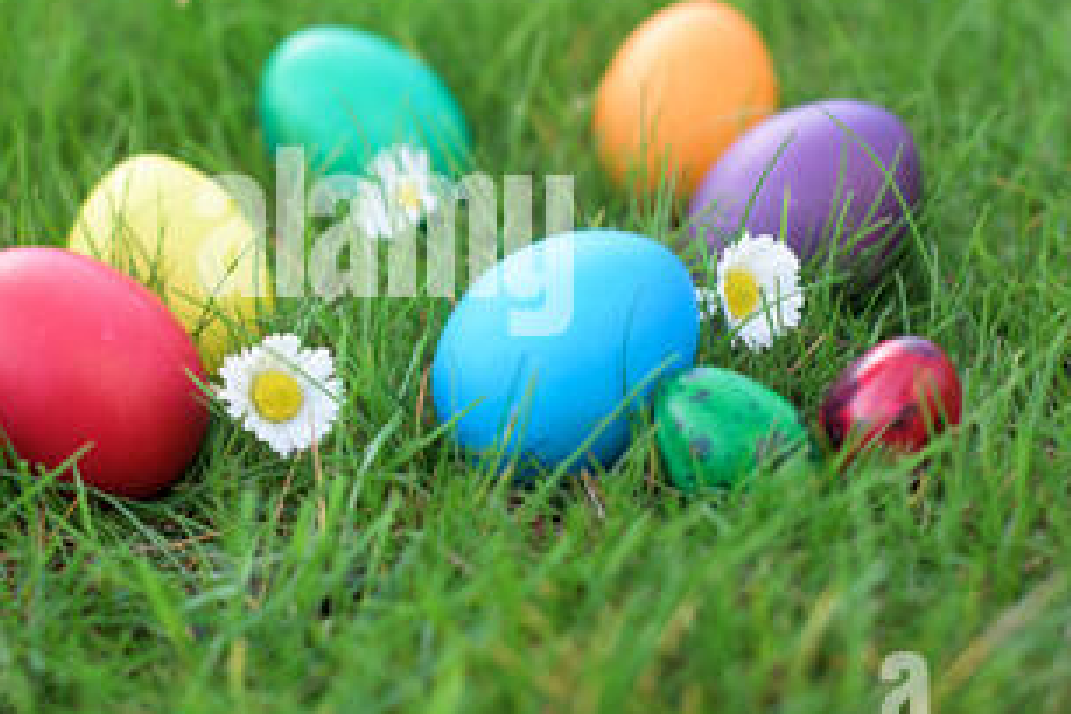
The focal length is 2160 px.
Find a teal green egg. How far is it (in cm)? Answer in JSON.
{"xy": [358, 103], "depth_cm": 51.4}
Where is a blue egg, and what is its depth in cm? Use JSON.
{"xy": [565, 348], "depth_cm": 42.2}
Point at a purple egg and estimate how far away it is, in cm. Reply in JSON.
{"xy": [817, 187], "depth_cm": 46.4}
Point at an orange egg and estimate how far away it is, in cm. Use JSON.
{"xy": [680, 96], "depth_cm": 51.1}
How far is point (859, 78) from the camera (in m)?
0.54
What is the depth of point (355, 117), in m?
0.51
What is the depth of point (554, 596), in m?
0.40
